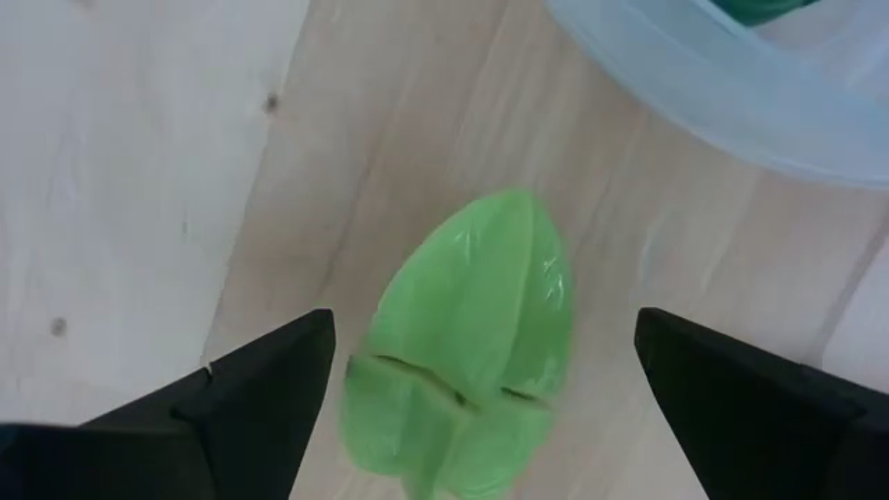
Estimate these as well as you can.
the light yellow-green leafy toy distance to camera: 4 in
